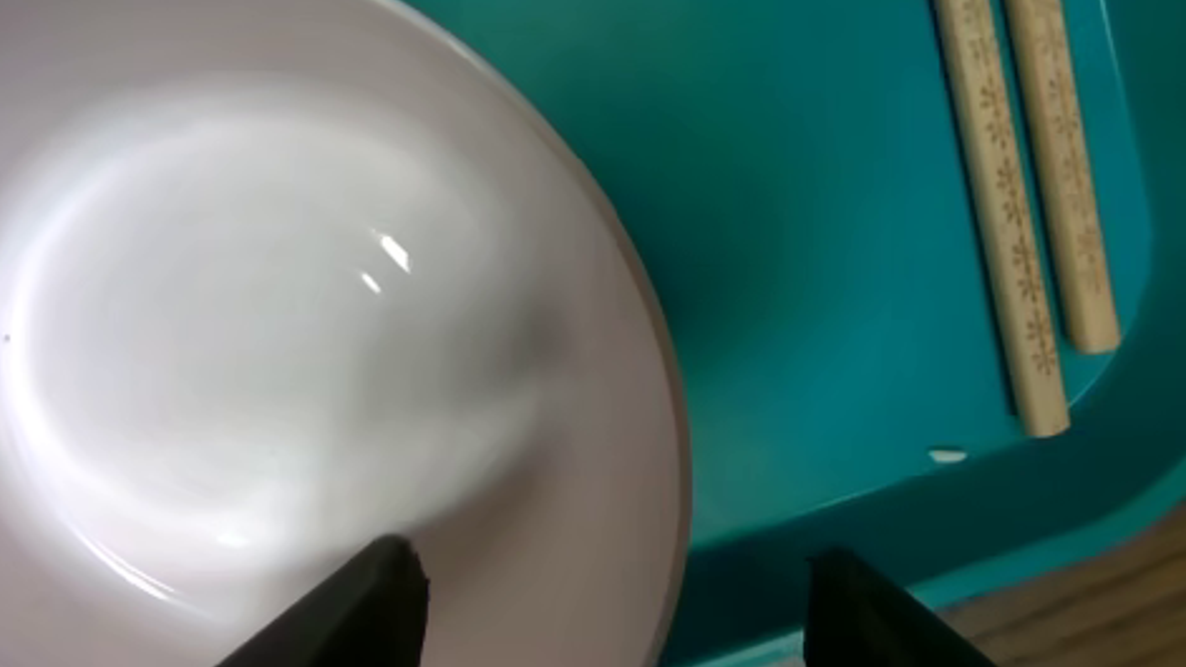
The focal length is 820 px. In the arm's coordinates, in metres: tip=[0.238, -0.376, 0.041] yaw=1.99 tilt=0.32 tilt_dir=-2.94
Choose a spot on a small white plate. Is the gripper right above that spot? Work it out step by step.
Small white plate: pixel (242, 341)
Where the gripper would land: (606, 548)
Gap right in the picture ≈ -0.056 m
Gap up in the picture ≈ 0.020 m
Picture right, in the arm's axes = (cos(yaw), sin(yaw)) = (cos(1.99), sin(1.99)) = (-0.407, 0.913)
Picture up, in the arm's axes = (-sin(yaw), cos(yaw)) = (-0.913, -0.407)
Move = gap right × picture right + gap up × picture up = -0.056 × (-0.407, 0.913) + 0.020 × (-0.913, -0.407) = (0.005, -0.059) m
New position = tip + move = (0.238, -0.376) + (0.005, -0.059) = (0.243, -0.435) m
Distance to move = √(0.005² + (-0.059)²) = 0.059 m
Lined up (within 0.02 m)? 0.059 ≥ 0.02, so no
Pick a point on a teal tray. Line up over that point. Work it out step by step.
Teal tray: pixel (822, 215)
Where the gripper would land: (606, 548)
Gap right in the picture ≈ 0.038 m
Gap up in the picture ≈ 0.040 m
Picture right, in the arm's axes = (cos(yaw), sin(yaw)) = (cos(1.99), sin(1.99)) = (-0.407, 0.913)
Picture up, in the arm's axes = (-sin(yaw), cos(yaw)) = (-0.913, -0.407)
Move = gap right × picture right + gap up × picture up = 0.038 × (-0.407, 0.913) + 0.040 × (-0.913, -0.407) = (-0.052, 0.018) m
New position = tip + move = (0.238, -0.376) + (-0.052, 0.018) = (0.186, -0.358) m
Distance to move = √((-0.052)² + 0.018²) = 0.055 m
Already lined up (within 0.02 m)? 0.055 ≥ 0.02, so no
